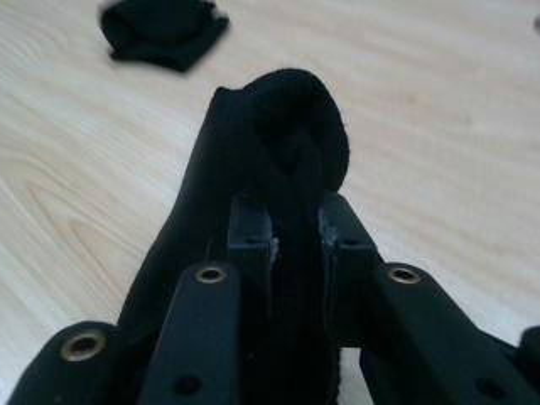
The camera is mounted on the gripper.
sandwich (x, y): Not found.
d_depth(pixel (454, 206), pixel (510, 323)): 40mm.
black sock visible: Yes.
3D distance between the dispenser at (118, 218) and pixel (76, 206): No dispenser in view.
